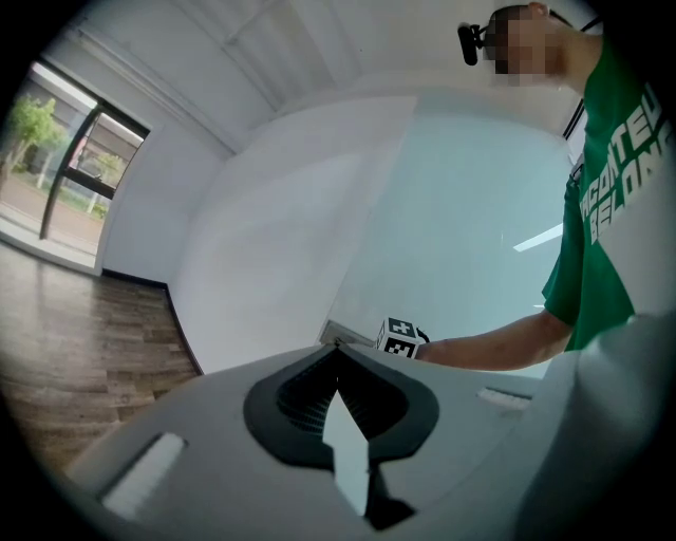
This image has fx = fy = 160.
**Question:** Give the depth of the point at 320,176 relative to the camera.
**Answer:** Around 858 mm.

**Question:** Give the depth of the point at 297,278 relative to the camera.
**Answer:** Around 727 mm.

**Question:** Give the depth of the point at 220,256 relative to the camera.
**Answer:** Around 1051 mm.

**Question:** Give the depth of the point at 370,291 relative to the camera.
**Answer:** Around 579 mm.

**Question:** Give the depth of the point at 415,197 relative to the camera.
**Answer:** Around 604 mm.

